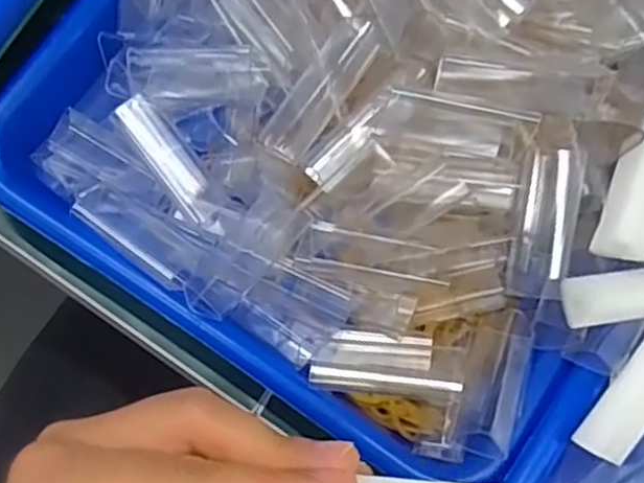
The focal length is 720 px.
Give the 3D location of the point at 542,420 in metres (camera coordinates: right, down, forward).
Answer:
(0.080, 0.070, 0.291)

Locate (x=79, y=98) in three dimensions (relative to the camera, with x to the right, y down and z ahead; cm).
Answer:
(-10.8, -6.2, 31.0)

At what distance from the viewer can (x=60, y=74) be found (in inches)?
11.90

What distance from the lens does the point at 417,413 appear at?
297 millimetres

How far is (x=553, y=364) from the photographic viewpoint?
0.300 meters

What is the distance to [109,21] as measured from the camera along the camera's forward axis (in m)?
0.314

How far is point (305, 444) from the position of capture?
0.201m

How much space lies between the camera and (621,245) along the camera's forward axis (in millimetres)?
274

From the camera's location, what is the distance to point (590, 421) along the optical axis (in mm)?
280

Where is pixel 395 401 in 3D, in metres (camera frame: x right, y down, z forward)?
(0.027, 0.066, 0.298)

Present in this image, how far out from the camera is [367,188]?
302 millimetres

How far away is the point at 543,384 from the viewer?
0.297 metres
